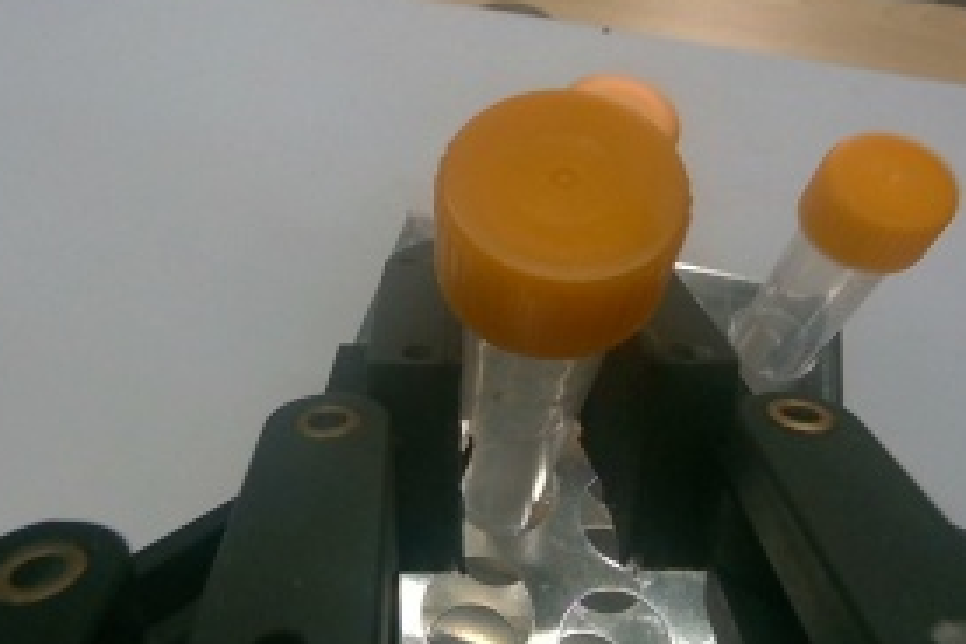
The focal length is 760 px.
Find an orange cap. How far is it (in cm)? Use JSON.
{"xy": [561, 183], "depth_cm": 6.5}
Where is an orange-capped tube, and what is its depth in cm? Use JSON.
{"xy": [880, 201], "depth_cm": 11.4}
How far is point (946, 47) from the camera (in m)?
0.384
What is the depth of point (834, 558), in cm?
5.7
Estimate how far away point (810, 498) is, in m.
0.063
